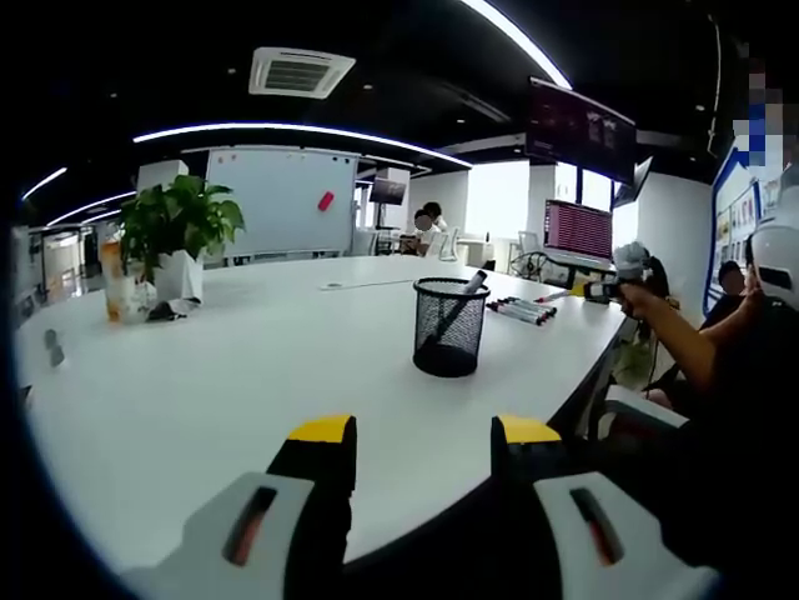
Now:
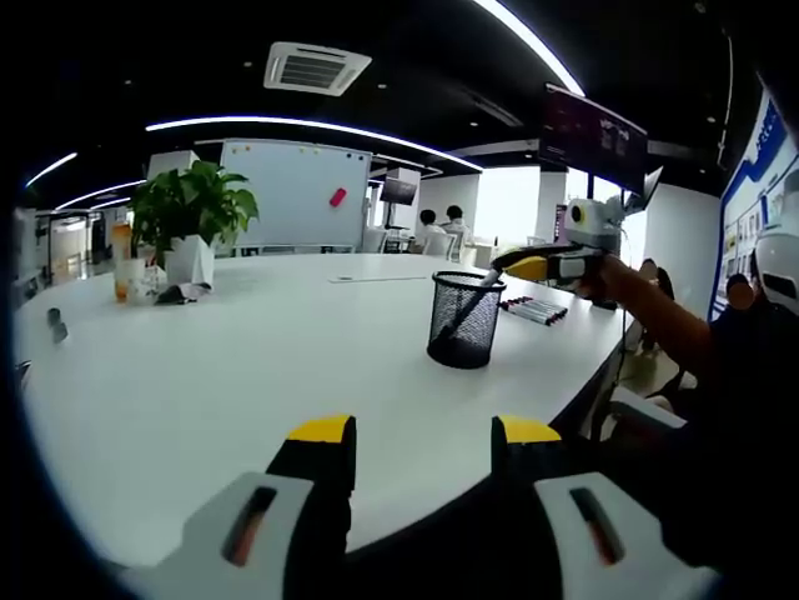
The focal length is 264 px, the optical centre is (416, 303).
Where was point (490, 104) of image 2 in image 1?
[476, 100]
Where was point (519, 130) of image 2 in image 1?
[507, 125]
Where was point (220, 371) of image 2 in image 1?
[209, 390]
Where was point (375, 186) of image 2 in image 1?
[364, 187]
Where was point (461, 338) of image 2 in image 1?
[446, 345]
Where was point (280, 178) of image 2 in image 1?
[267, 184]
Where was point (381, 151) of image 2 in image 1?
[369, 152]
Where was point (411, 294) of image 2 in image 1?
[401, 297]
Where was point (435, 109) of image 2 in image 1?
[421, 107]
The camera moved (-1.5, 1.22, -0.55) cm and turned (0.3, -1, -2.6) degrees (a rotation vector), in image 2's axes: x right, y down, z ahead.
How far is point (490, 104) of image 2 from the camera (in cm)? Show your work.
Match in image 1: (476, 100)
Lens distortion: too large to triangulate
Depth ~ 296.5 cm
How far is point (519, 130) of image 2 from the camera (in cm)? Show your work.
Match in image 1: (507, 125)
Lens distortion: too large to triangulate
Depth ~ 376.6 cm
